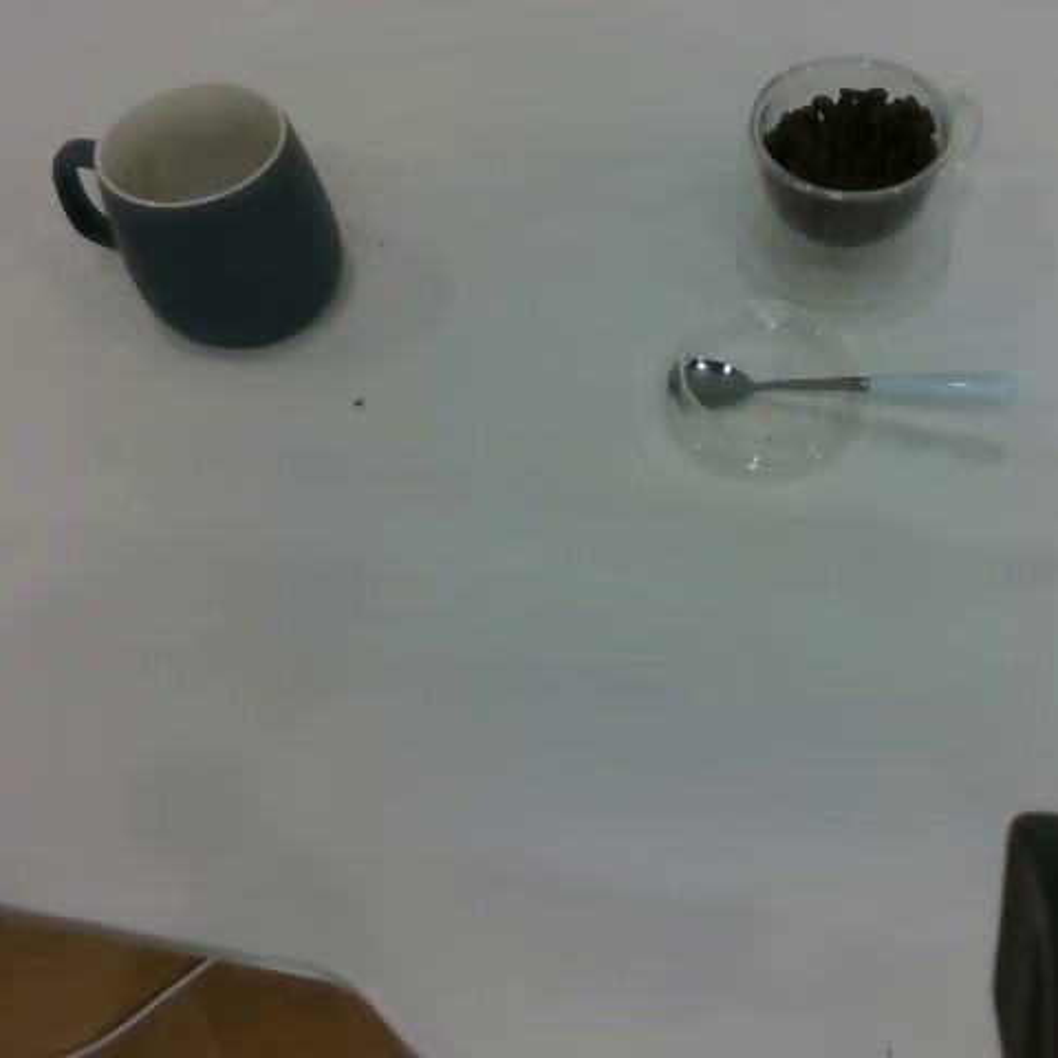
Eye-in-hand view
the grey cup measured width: 90 mm.
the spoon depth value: 582 mm.
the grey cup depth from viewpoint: 545 mm.
